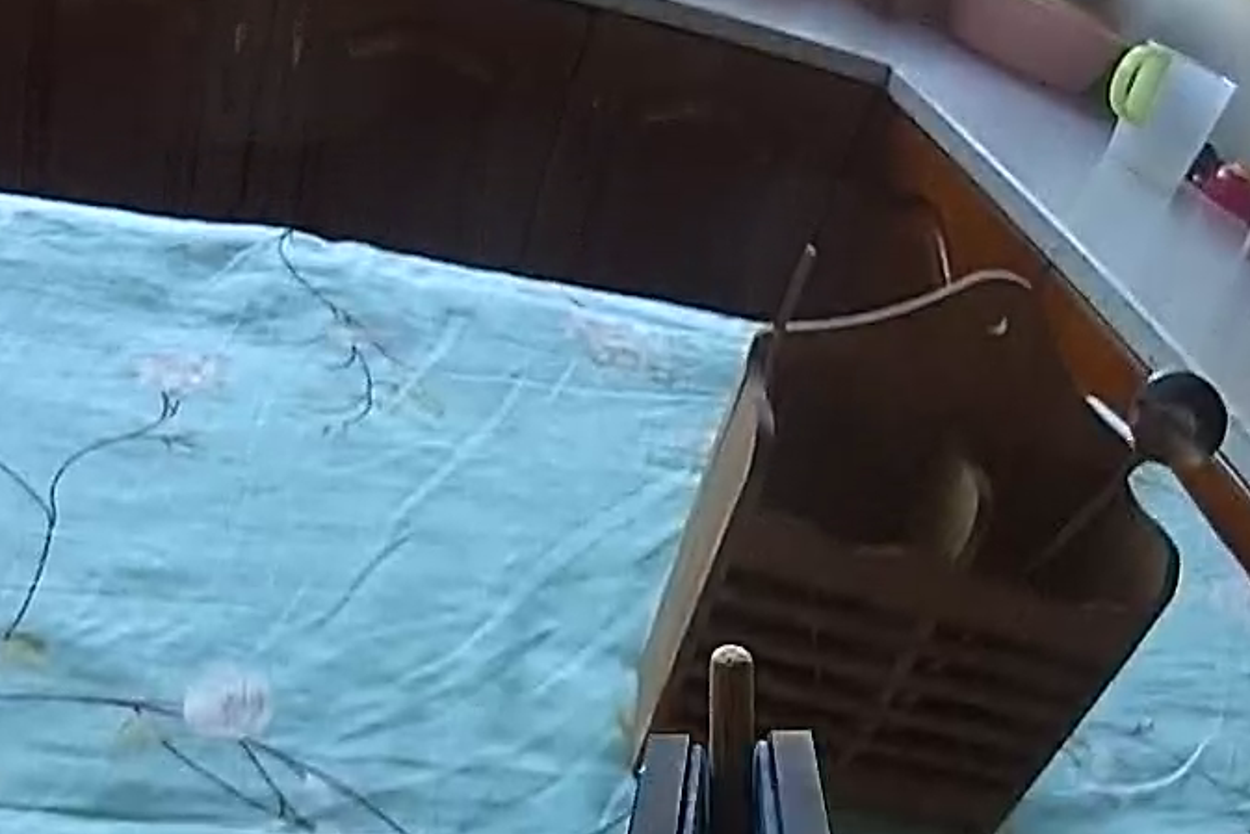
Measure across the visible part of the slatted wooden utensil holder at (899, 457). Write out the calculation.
Real size ≈ 18.8 cm
Opposite edges: (844, 804), (1024, 283)
Apparent size = √((1024 - 844)² + (804 - 283)²) = 551 px
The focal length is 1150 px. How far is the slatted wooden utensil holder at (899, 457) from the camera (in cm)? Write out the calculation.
Distance from the camera = focal length · real size / apparent size = 1150 · 18.8 / 551 = 39.2 cm
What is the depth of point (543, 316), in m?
0.605
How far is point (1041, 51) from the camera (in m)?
1.583
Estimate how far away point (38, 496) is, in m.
0.378
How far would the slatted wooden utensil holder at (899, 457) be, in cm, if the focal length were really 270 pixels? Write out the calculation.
Distance from the camera = focal length · real size / apparent size = 270 · 18.8 / 551 = 9.2 cm
